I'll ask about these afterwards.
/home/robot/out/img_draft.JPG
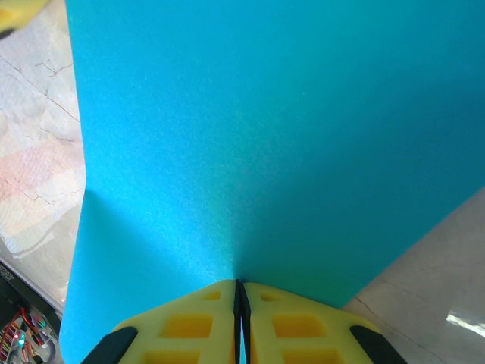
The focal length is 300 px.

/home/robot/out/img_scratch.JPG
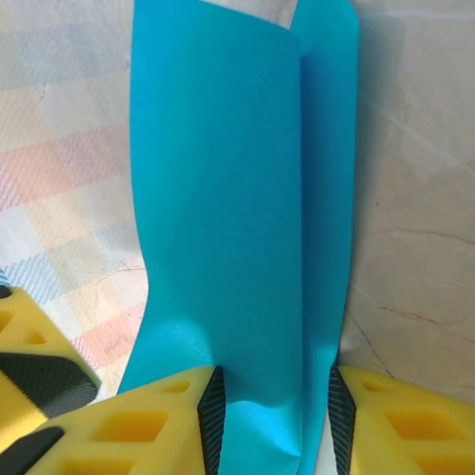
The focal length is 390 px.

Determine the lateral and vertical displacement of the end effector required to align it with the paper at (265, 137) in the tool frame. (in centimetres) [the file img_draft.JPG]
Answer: right 0 centimetres and up 5 centimetres
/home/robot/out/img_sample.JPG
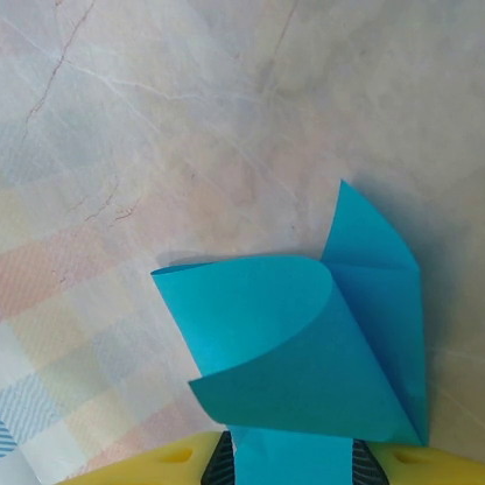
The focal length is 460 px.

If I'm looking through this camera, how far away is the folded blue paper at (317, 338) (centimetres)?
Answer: 8 centimetres
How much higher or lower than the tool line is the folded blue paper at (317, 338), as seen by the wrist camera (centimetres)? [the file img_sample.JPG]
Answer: up 3 centimetres
